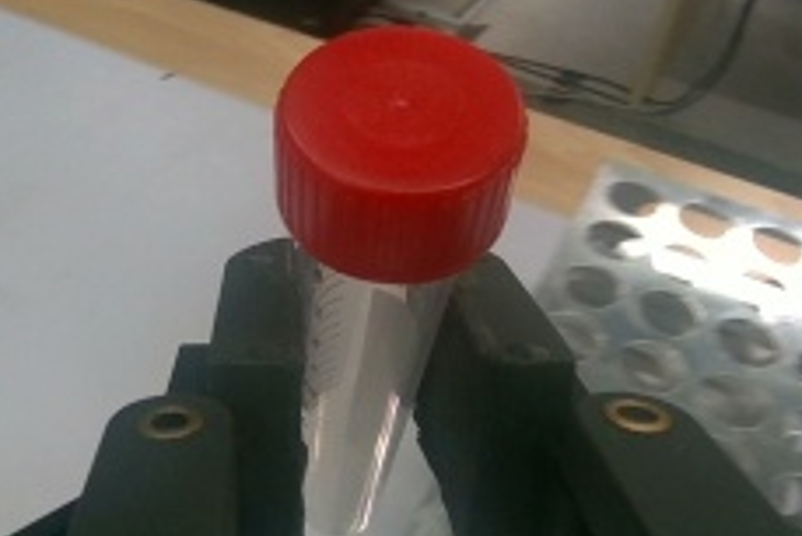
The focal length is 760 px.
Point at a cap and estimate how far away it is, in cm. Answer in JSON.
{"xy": [401, 110], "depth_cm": 6.6}
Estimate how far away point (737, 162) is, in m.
1.444
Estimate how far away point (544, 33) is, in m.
1.745
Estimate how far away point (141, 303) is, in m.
0.332
